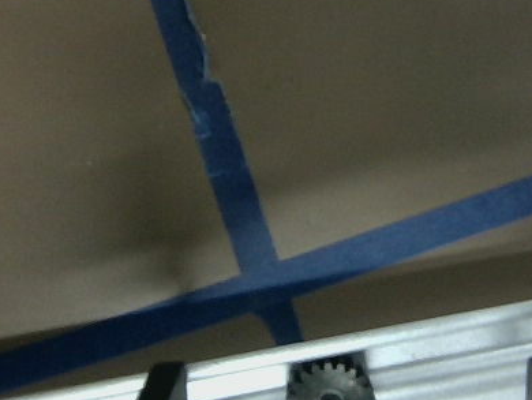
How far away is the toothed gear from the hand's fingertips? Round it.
0.01 m
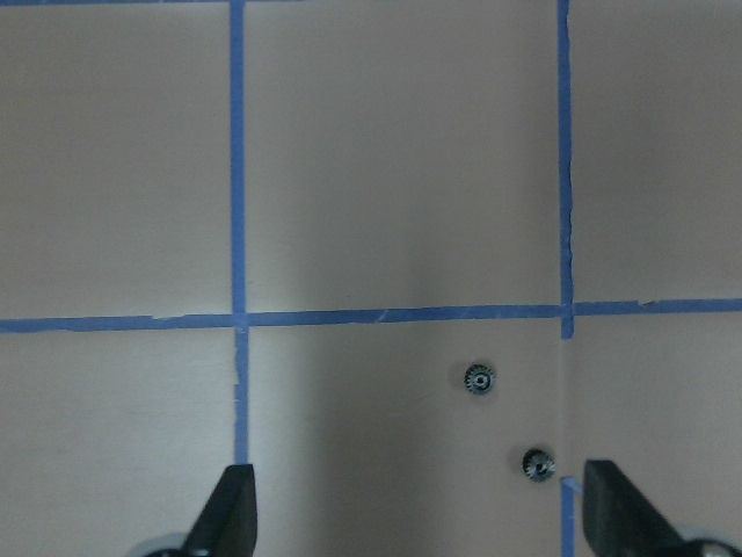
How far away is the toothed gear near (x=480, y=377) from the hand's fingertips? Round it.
0.25 m
